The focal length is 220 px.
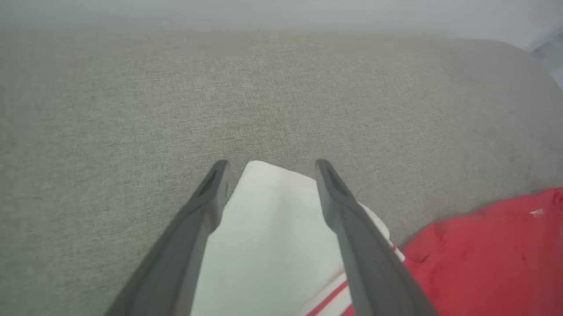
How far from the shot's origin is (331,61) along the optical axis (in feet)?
0.837

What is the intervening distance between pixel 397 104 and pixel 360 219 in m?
0.214

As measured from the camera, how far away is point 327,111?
0.709 feet

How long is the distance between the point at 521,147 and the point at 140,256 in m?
0.432

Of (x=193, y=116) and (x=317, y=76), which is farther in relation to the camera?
(x=317, y=76)

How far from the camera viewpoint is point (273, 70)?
229mm

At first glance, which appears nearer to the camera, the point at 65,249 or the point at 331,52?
the point at 65,249

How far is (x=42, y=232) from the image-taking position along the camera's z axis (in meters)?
0.130

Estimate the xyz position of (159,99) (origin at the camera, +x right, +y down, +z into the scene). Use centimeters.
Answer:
(-10.4, -4.3, 18.7)

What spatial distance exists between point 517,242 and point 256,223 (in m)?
0.267

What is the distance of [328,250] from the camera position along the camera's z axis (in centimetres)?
16.1

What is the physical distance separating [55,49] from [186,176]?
184mm

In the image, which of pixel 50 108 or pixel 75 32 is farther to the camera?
pixel 75 32

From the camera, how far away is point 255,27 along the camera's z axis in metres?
0.407

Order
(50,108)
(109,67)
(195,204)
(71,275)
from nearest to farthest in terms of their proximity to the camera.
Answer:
(195,204)
(71,275)
(50,108)
(109,67)

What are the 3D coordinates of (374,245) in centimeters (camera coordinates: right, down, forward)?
(2.8, 2.9, 6.4)

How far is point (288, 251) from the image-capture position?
15.5 centimetres

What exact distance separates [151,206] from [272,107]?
128 millimetres

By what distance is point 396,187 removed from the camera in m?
0.196

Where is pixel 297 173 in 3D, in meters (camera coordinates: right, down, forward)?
(0.015, 0.020, 0.180)

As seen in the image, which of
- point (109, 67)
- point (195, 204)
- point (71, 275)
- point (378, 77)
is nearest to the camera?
point (195, 204)

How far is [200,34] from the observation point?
23.7 cm

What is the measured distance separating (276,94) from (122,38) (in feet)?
0.543
